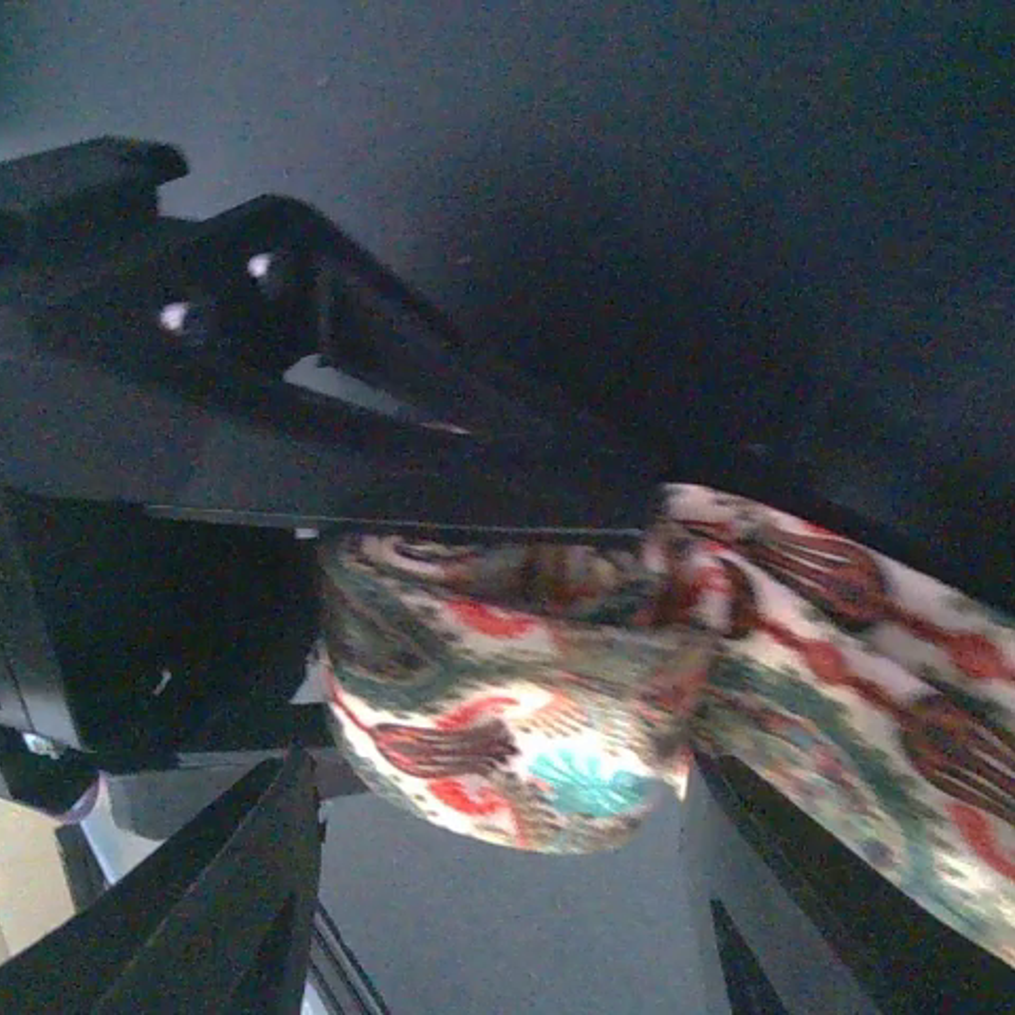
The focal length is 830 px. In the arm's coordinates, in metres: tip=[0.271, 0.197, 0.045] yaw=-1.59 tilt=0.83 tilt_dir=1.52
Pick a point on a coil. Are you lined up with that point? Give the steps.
Coil: at (508, 720)
Where the gripper would land if lowered straight down: (545, 769)
Error right in the picture ≈ -0.005 m
Error up in the picture ≈ 0.005 m
Picture right, in the arm's axes = (cos(yaw), sin(yaw)) = (cos(-1.59), sin(-1.59)) = (-0.019, -1.000)
Picture up, in the arm's axes = (-sin(yaw), cos(yaw)) = (1.000, -0.019)
Move = error right · picture right + error up · picture up = -0.005 · (-0.019, -1.000) + 0.005 · (1.000, -0.019) = (0.005, 0.005) m
Target = tip + move = (0.271, 0.197) + (0.005, 0.005) = (0.276, 0.202) m
Length of the move = √(0.005² + 0.005²) = 0.007 m
Lined up (within 0.02 m)? 0.007 < 0.02, so yes
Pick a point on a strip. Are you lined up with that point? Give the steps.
Strip: at (952, 741)
Where the gripper would land if lowered straight down: (545, 769)
Error right in the picture ≈ 0.035 m
Error up in the picture ≈ 0.012 m
Picture right, in the arm's axes = (cos(yaw), sin(yaw)) = (cos(-1.59), sin(-1.59)) = (-0.019, -1.000)
Picture up, in the arm's axes = (-sin(yaw), cos(yaw)) = (1.000, -0.019)
Move = error right · picture right + error up · picture up = 0.035 · (-0.019, -1.000) + 0.012 · (1.000, -0.019) = (0.011, -0.035) m
Target = tip + move = (0.271, 0.197) + (0.011, -0.035) = (0.282, 0.162) m
Length of the move = √(0.011² + (-0.035)²) = 0.037 m
Lined up (within 0.02 m)? 0.037 ≥ 0.02, so no
